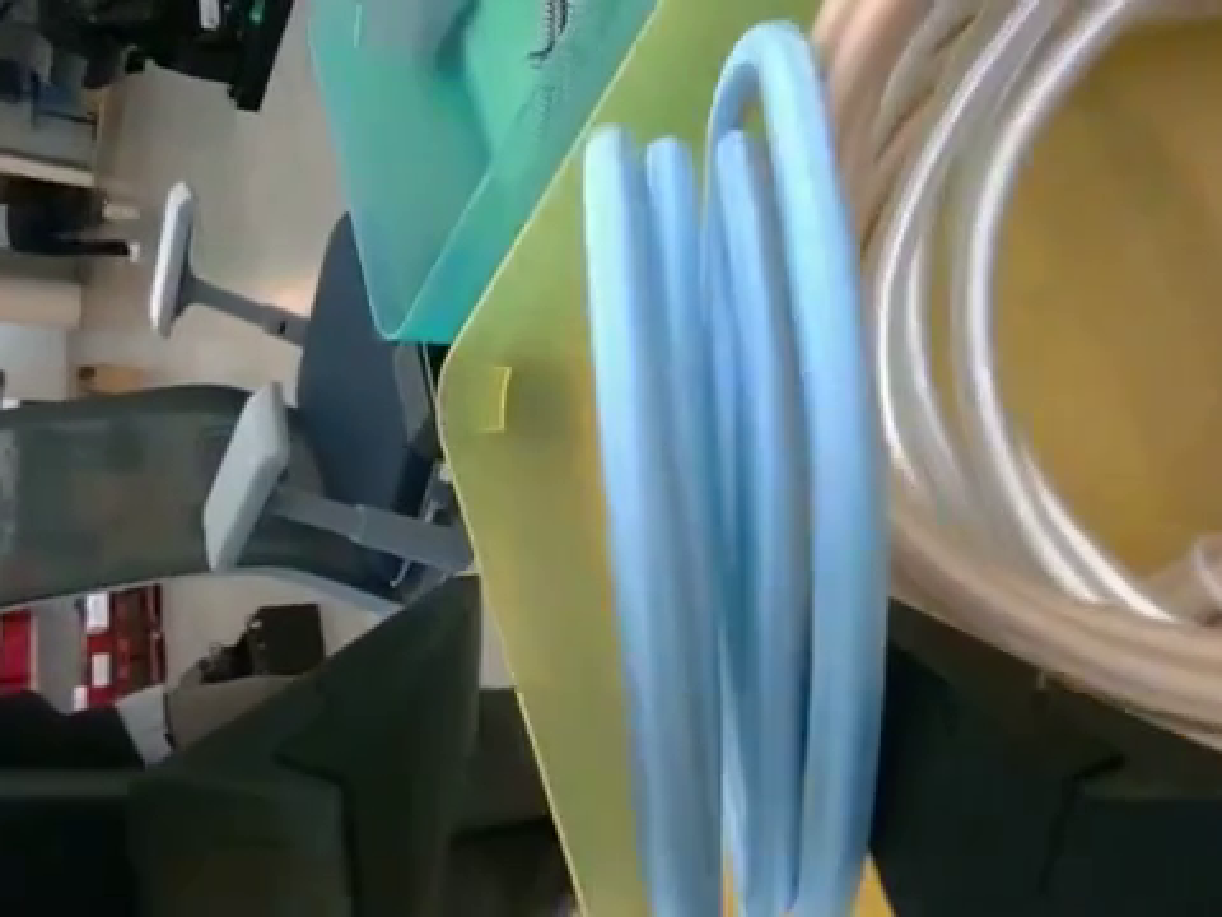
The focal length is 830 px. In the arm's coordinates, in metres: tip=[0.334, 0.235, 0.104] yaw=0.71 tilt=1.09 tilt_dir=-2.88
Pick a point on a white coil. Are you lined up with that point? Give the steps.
White coil: pixel (1065, 332)
Going straight down, the gripper lands at: (1053, 569)
Gap right in the picture ≈ 0.002 m
Gap up in the picture ≈ 0.047 m
Picture right, in the arm's axes = (cos(yaw), sin(yaw)) = (cos(0.71), sin(0.71)) = (0.758, 0.652)
Picture up, in the arm's axes = (-sin(yaw), cos(yaw)) = (-0.652, 0.758)
Move = gap right * picture right + gap up * picture up = 0.002 * (0.758, 0.652) + 0.047 * (-0.652, 0.758) = (-0.029, 0.037) m
Goal = tip + move = (0.334, 0.235) + (-0.029, 0.037) = (0.305, 0.272) m
Distance to move = sqrt((-0.029)^2 + 0.037^2) = 0.047 m
Lined up (within 0.02 m)? 0.047 >= 0.02, so no
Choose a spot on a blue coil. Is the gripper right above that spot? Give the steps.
Blue coil: pixel (731, 459)
Going straight down, the gripper lands at: (1053, 569)
Gap right in the picture ≈ 0.028 m, ignoring height (the point only appears left of the landing spot because of the viewpoint)
Gap up in the picture ≈ 0.018 m
Picture right, in the arm's axes = (cos(yaw), sin(yaw)) = (cos(0.71), sin(0.71)) = (0.758, 0.652)
Picture up, in the arm's axes = (-sin(yaw), cos(yaw)) = (-0.652, 0.758)
Move = gap right * picture right + gap up * picture up = 0.028 * (0.758, 0.652) + 0.018 * (-0.652, 0.758) = (0.009, 0.032) m
Goal = tip + move = (0.334, 0.235) + (0.009, 0.032) = (0.343, 0.267) m
Distance to move = sqrt(0.009^2 + 0.032^2) = 0.033 m
Lined up (within 0.02 m)? 0.033 >= 0.02, so no
